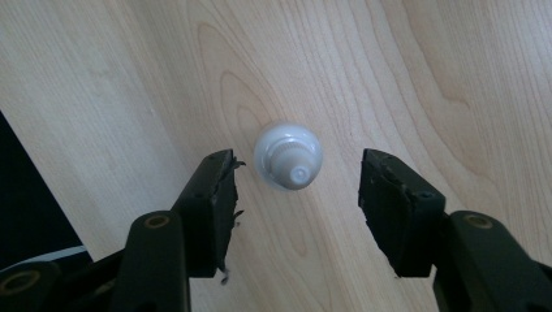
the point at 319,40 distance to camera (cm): 16.3
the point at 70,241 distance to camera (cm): 25.7
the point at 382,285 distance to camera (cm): 19.0
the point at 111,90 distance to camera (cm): 16.2
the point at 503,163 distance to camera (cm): 18.1
